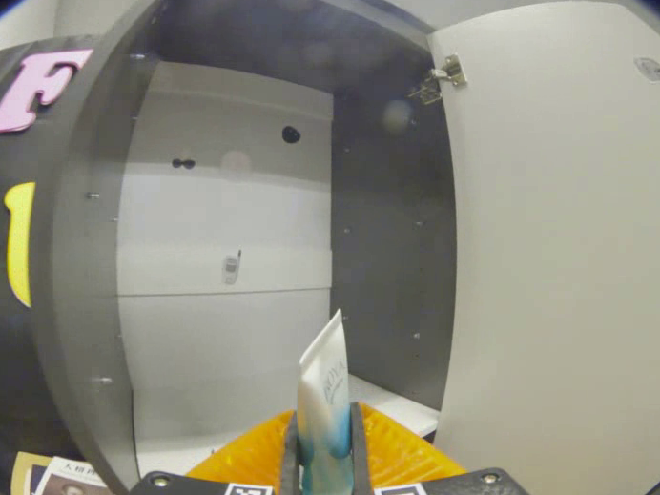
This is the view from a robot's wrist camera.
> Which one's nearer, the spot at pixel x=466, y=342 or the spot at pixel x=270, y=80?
The spot at pixel x=466, y=342 is closer to the camera.
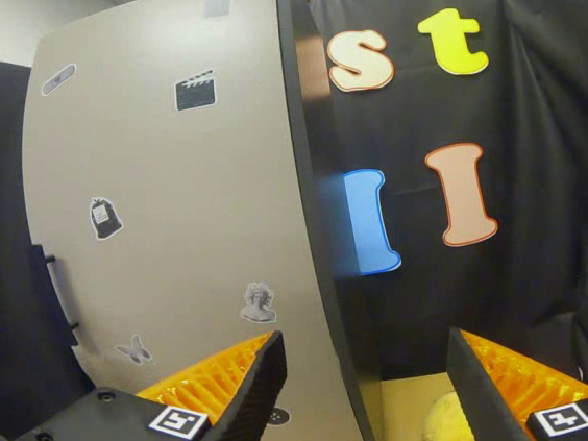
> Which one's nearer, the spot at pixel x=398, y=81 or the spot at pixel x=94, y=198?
The spot at pixel x=94, y=198 is closer to the camera.
